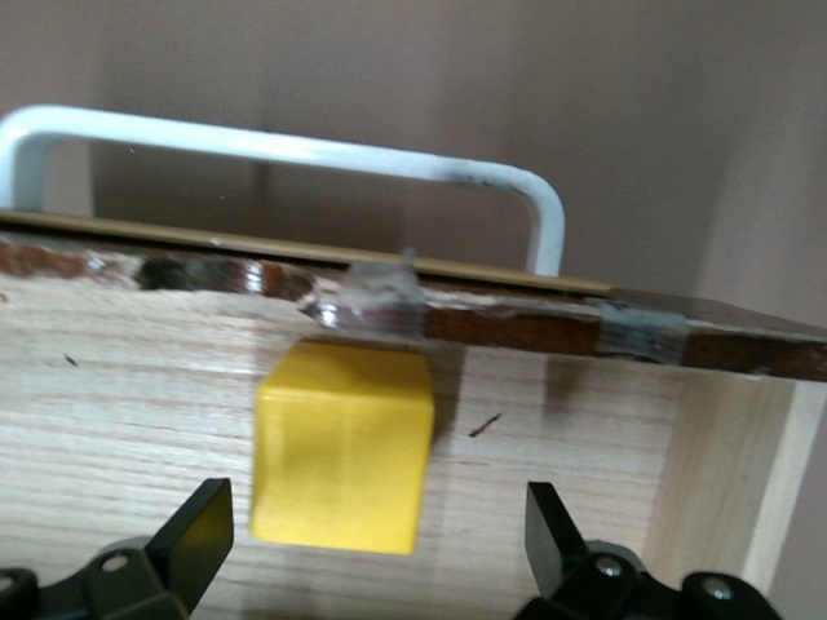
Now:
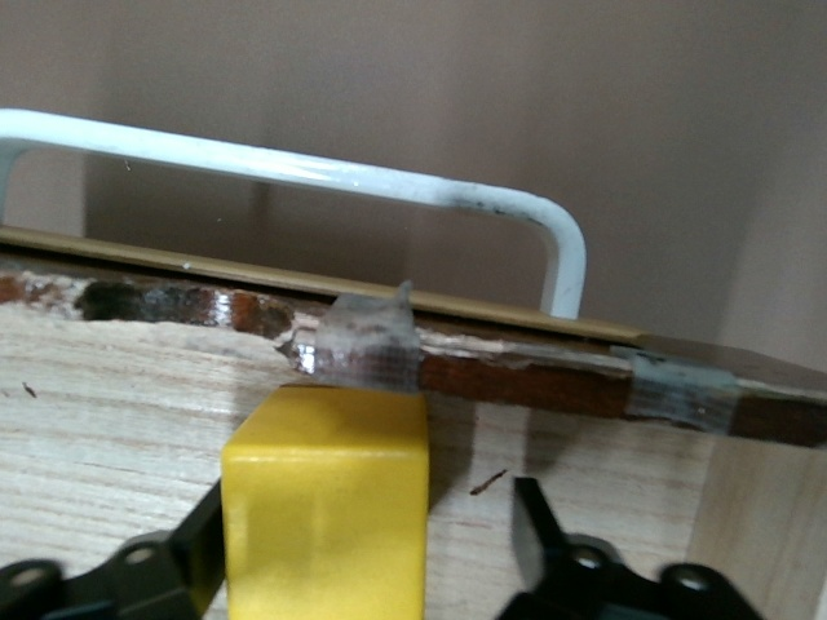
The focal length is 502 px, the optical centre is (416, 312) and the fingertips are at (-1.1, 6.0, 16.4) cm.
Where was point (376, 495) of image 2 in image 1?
[385, 435]
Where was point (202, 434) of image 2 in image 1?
[227, 393]
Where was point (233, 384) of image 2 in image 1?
[253, 347]
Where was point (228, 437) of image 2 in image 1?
[251, 394]
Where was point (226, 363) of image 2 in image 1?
[247, 329]
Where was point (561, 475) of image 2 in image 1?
[549, 417]
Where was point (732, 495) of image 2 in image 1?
[697, 426]
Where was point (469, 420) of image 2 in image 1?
[466, 371]
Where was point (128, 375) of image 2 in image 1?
[158, 343]
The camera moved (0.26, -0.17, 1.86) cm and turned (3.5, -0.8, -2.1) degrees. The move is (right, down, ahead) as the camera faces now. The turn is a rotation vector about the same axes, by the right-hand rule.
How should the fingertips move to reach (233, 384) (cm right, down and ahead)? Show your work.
In image 1: (253, 347)
Lens distortion: small
With the camera's turn undone = (253, 347) rotated by (-3.5, 0.8, 2.1) degrees = (258, 372)
Shift in x = 258 - 233 = 25 px
Pixels from centre = 258 - 416 = -158 px
Depth = (focal length * move right - pixels from centre * move ahead) / shift = (502 * 0.26 - (-158) * 1.86) / 25 = (130.52 - (-293.88)) / 25 = 424.4 / 25 = 17.0 cm
Right of the camera = (x - centre x) * depth / focal length = (233 - 416) * 17.0 / 502 = -6.2 cm
Down from the camera = (y - centre y) * depth / focal length = (384 - 312) * 17.0 / 502 = 2.4 cm
Offset = (right, down, depth) - fingertips = (-6.2, 2.4, 17.0) - (-1.1, 6.0, 16.4) = (-5.1, -3.6, 0.6) cm
If I closed now, would that point be between the fingertips? no
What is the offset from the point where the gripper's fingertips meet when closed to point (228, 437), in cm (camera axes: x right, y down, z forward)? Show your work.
In image 1: (251, 394)
Lens distortion: small
With the camera's turn undone = (251, 394) rotated by (-3.5, 0.8, 2.1) degrees = (253, 419)
Shift in x = 253 - 228 = 25 px
Pixels from centre = 253 - 416 = -163 px
Depth = (focal length * move right - pixels from centre * move ahead) / shift = (502 * 0.26 - (-163) * 1.86) / 25 = (130.52 - (-303.18)) / 25 = 433.7 / 25 = 17.3 cm
Right of the camera = (x - centre x) * depth / focal length = (228 - 416) * 17.3 / 502 = -6.5 cm
Down from the camera = (y - centre y) * depth / focal length = (437 - 312) * 17.3 / 502 = 4.3 cm
Offset = (right, down, depth) - fingertips = (-6.5, 4.3, 17.3) - (-1.1, 6.0, 16.4) = (-5.4, -1.7, 0.9) cm
If I closed now, would that point be between the fingertips? no
